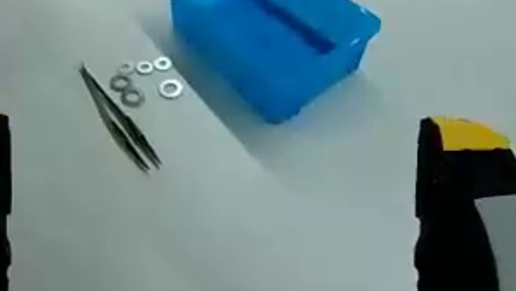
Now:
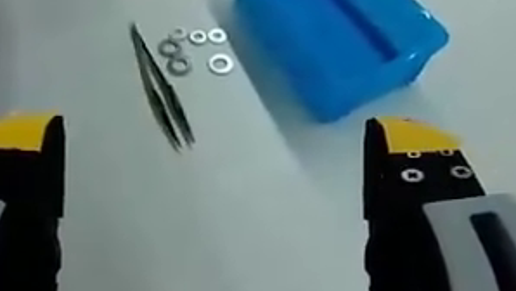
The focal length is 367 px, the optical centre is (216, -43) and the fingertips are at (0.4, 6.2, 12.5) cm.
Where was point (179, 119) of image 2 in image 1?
[142, 145]
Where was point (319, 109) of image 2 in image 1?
[269, 113]
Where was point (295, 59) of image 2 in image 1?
[238, 71]
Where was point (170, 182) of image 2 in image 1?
[143, 203]
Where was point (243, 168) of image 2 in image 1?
[209, 179]
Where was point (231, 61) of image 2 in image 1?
[179, 84]
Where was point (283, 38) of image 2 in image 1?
[223, 54]
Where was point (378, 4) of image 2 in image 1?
[308, 6]
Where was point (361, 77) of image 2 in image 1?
[303, 75]
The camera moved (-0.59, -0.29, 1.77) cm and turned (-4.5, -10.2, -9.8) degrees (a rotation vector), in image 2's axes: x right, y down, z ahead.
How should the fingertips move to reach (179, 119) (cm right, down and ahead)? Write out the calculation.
Same point in image 1: (142, 145)
Lens distortion: too large to triangulate
Depth by eye ~ 23.3 cm
Right of the camera ~ -2.6 cm
Down from the camera ~ 11.1 cm
From the fingertips = (right, down, depth) - fingertips = (-2.6, 11.1, 23.3) - (0.4, 6.2, 12.5) = (-3.0, 4.9, 10.8) cm
Would closing now pinch that exact spot? no
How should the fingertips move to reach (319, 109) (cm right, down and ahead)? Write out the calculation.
Same point in image 1: (269, 113)
Lens distortion: too large to triangulate
Depth by eye ~ 22.8 cm
Right of the camera ~ 7.0 cm
Down from the camera ~ 10.4 cm
From the fingertips = (right, down, depth) - fingertips = (7.0, 10.4, 22.8) - (0.4, 6.2, 12.5) = (6.6, 4.2, 10.3) cm
Would closing now pinch that exact spot? no
